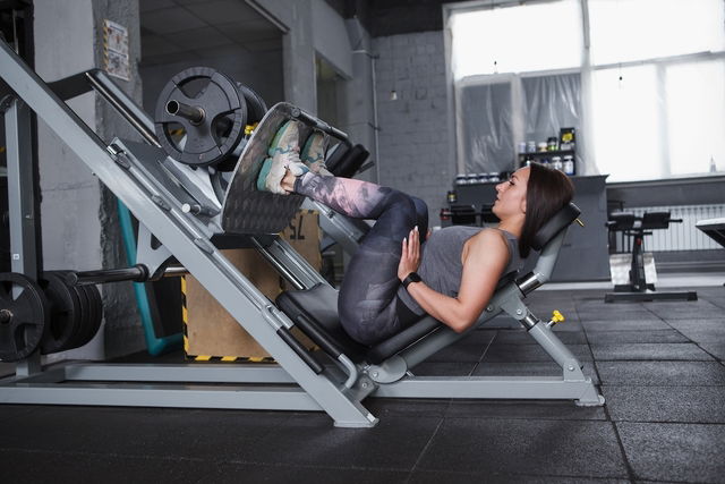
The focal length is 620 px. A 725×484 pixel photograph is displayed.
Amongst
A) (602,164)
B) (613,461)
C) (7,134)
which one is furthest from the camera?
(602,164)

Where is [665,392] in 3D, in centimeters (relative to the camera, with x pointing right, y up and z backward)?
(108, -54, -220)

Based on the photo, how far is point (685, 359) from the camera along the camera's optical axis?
9.04 feet

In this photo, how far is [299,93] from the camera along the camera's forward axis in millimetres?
6434

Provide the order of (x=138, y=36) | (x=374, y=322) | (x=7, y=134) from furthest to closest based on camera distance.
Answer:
(x=138, y=36), (x=7, y=134), (x=374, y=322)

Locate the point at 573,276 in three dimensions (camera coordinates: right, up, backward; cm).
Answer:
(247, -40, -723)

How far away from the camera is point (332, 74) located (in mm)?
8484

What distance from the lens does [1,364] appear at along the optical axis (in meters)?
3.19

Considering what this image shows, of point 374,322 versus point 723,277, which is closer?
point 374,322

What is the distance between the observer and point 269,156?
2111 millimetres

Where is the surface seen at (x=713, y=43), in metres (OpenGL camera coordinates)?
(4.64, 2.62, -8.19)

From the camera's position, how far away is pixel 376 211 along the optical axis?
79.0 inches

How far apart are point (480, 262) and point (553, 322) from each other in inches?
18.5

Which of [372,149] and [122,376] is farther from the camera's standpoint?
[372,149]

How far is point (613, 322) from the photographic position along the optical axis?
4055 millimetres

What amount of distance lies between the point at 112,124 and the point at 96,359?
1.25m

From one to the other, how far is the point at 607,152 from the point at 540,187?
7.15m

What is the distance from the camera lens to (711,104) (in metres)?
8.16

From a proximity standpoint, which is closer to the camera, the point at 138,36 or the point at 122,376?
the point at 122,376

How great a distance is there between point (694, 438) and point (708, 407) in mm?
370

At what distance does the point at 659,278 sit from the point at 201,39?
246 inches

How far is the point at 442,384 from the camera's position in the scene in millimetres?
2135

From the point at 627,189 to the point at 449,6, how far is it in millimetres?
3625
